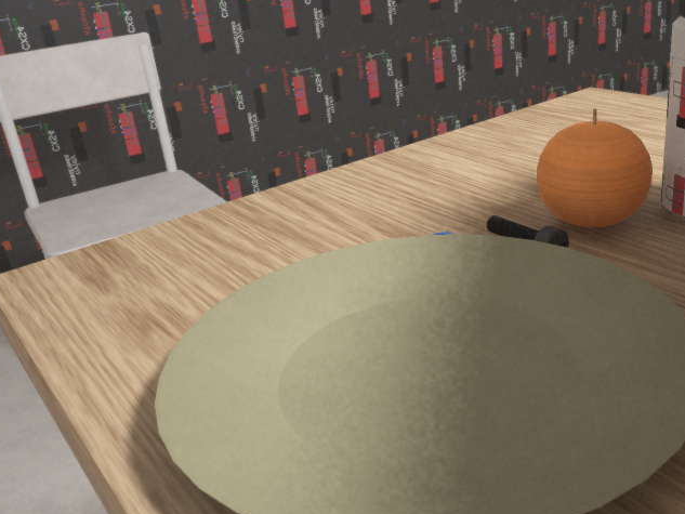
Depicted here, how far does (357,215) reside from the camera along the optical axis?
55.7 centimetres

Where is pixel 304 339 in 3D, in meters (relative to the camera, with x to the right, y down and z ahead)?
(-0.020, 0.044, 0.394)

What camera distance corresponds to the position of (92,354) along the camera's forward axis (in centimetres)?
41.7

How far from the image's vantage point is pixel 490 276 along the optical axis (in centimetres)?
42.1

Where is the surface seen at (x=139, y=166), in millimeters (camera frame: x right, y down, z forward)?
(-761, -341, 2812)

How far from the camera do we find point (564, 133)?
0.470 m

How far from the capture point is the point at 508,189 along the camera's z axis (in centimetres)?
56.9

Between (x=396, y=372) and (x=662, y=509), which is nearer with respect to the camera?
(x=662, y=509)

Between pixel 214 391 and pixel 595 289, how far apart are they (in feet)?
0.663

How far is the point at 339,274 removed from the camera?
0.439 m

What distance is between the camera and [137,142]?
278.2 cm

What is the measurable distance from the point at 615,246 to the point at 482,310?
0.391 ft

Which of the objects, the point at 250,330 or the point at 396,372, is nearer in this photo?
the point at 396,372

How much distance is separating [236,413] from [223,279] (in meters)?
0.165

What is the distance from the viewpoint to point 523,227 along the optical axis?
0.459 meters

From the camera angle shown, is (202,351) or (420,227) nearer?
(202,351)

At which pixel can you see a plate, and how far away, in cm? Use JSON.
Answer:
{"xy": [432, 386], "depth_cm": 34.1}

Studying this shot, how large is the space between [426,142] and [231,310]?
1.189 feet
